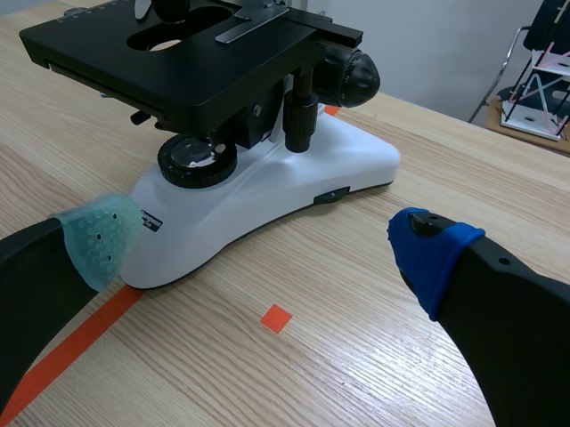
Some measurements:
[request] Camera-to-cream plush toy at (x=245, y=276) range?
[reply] No cream plush toy visible.
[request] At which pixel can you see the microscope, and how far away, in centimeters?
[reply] (x=268, y=191), 31.0 cm
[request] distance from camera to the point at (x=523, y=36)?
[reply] About 112.1 cm.
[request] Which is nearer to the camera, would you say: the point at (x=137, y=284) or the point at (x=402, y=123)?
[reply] The point at (x=137, y=284).
